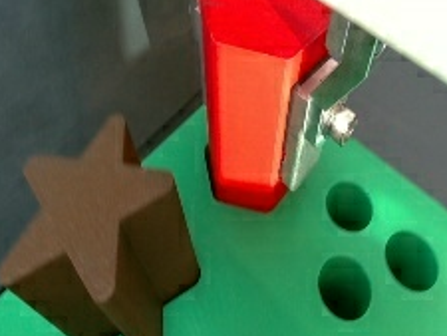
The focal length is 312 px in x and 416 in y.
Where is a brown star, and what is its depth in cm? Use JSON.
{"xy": [100, 235], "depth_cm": 9.6}
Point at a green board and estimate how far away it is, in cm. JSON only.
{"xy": [384, 184], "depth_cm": 15.6}
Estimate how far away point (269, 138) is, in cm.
13.8
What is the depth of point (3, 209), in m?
0.20
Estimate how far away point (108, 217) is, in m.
0.10
